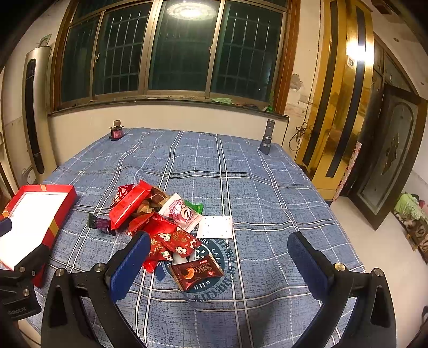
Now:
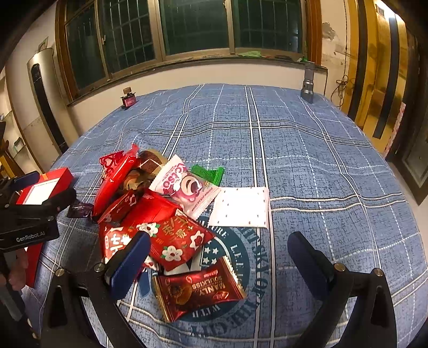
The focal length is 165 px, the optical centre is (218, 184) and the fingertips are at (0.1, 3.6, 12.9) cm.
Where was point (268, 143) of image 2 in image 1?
[232, 188]
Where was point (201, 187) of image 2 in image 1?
[192, 215]
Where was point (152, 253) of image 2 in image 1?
[169, 250]
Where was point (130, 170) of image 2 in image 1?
[143, 199]
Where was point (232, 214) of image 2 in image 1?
[211, 231]
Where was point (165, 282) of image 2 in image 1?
[176, 267]
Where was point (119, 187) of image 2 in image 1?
[135, 210]
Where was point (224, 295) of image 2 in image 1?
[213, 273]
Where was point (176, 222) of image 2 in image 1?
[179, 233]
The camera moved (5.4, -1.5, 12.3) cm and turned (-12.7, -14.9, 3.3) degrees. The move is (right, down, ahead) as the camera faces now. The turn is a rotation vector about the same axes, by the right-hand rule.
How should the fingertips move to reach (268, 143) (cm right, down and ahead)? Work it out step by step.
In image 1: (232, 188)
Lens distortion: small
Corrected for the turn = (232, 188) rotated by (12.7, 14.9, -3.3) degrees = (277, 148)
Disparity in x = 277 − 268 = 9 px, too small to triangulate
Depth ≈ 25.6 cm
Right of the camera ≈ 8.2 cm
Down from the camera ≈ -6.8 cm
From the fingertips = (right, down, depth) − fingertips = (8.2, -6.8, 25.6) − (0.1, 3.6, 12.9) = (8.1, -10.4, 12.7) cm
Is that point where the fingertips would close? no
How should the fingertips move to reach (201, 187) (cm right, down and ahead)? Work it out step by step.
In image 1: (192, 215)
Lens distortion: small
Corrected for the turn = (192, 215) rotated by (12.7, 14.9, -3.3) degrees = (236, 178)
Disparity in x = 236 − 201 = 35 px
Pixels from centre = 236 − 218 = 18 px
Depth = (focal length × move right − pixels from centre × move ahead) / disparity = (165 × 5.4 − 18 × 12.3) / 35 = (891 − 221.4) / 35 = 669.6 / 35 = 19.1 cm
Right of the camera = (x − centre x) × depth / focal length = (201 − 218) × 19.1 / 165 = -2.0 cm
Down from the camera = (y − centre y) × depth / focal length = (187 − 184) × 19.1 / 165 = 0.3 cm
From the fingertips = (right, down, depth) − fingertips = (-2.0, 0.3, 19.1) − (0.1, 3.6, 12.9) = (-2.1, -3.3, 6.2) cm
Is that point where the fingertips would close? no
